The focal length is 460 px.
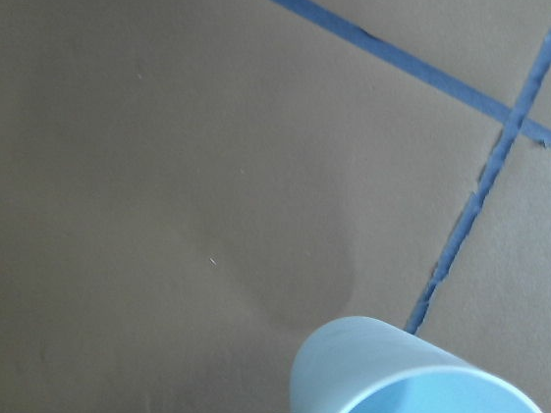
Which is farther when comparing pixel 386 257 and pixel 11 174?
pixel 386 257

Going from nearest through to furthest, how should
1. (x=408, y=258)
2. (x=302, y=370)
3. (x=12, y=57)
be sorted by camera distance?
(x=302, y=370)
(x=12, y=57)
(x=408, y=258)

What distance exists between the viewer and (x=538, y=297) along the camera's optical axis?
0.896ft

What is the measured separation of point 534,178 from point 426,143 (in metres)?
0.069

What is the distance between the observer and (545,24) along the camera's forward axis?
26.0 centimetres

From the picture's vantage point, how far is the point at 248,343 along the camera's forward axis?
0.252 metres

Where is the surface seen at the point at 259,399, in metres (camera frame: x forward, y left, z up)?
(0.255, 0.009, -0.108)

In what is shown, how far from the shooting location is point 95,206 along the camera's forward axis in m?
0.236

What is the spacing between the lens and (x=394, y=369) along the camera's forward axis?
0.575ft

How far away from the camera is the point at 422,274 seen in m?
0.262

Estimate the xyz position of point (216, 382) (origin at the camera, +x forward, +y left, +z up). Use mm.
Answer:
(252, 32, -97)

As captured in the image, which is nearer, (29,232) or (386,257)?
(29,232)

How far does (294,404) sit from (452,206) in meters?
0.143

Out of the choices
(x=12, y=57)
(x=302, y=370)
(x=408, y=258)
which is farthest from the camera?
(x=408, y=258)

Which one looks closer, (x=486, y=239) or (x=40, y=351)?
(x=40, y=351)

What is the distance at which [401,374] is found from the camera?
0.567 ft

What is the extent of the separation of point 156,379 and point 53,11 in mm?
199

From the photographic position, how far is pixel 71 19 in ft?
0.746

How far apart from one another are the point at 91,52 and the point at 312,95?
116 millimetres

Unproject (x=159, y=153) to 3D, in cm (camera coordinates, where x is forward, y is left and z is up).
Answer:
(23.8, 6.1, 2.8)

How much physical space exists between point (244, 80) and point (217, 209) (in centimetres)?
7.0

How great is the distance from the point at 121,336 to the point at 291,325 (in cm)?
9.2

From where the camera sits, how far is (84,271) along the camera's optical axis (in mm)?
238
